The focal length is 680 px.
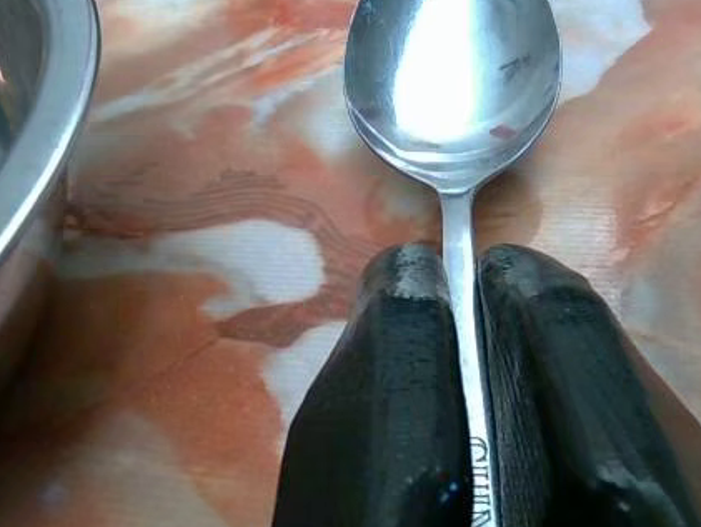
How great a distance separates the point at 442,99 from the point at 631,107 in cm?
3.8

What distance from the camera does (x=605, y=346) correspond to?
7.0 cm

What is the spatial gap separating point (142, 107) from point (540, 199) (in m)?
0.10

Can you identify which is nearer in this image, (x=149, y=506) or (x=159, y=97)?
(x=149, y=506)

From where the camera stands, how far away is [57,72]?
0.306ft

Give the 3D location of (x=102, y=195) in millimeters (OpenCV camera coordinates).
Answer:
(-52, -14, 144)

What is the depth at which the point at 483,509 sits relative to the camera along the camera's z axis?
7.8 cm

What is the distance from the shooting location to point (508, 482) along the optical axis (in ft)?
0.25

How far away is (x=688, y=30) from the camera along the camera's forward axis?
150mm

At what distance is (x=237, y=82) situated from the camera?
0.545 ft

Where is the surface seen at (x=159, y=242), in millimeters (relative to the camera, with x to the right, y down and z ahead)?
(-37, -4, 130)

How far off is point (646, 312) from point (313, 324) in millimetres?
53

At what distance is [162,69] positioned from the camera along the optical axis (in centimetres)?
17.8

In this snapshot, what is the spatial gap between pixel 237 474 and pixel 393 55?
0.08 metres

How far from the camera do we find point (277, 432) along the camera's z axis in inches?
3.84

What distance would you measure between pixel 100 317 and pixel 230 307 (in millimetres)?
24

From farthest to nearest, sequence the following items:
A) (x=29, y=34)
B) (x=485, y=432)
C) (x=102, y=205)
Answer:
(x=102, y=205) > (x=29, y=34) > (x=485, y=432)

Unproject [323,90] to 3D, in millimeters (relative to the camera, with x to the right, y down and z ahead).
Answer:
(-6, -38, 153)

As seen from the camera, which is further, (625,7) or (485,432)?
(625,7)

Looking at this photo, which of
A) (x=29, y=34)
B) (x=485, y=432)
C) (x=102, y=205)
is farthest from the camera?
(x=102, y=205)

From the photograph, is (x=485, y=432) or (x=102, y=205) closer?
(x=485, y=432)

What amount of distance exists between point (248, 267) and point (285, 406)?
0.101 ft

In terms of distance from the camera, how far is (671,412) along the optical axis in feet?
0.22
